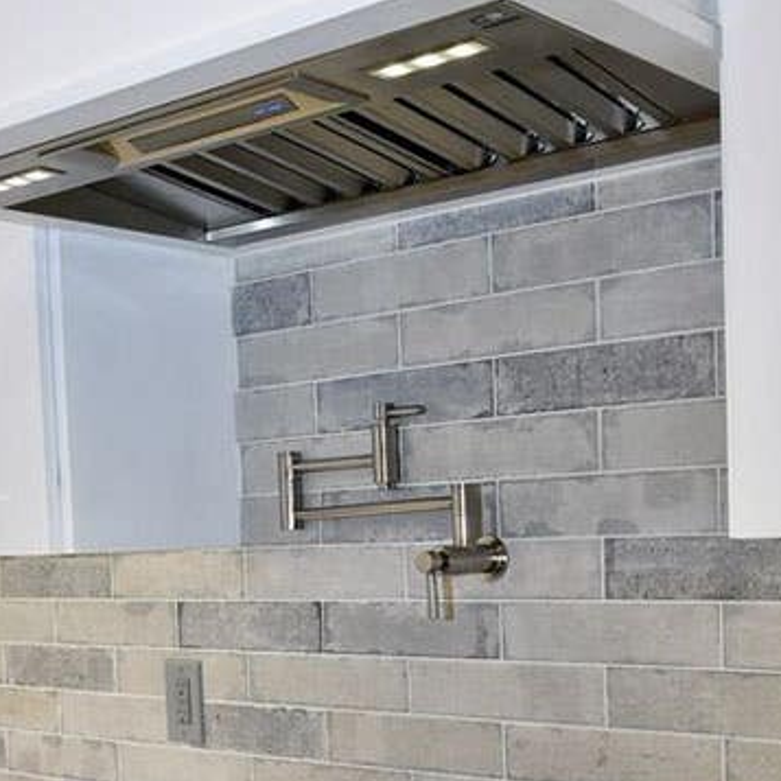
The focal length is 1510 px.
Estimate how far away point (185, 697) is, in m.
2.467
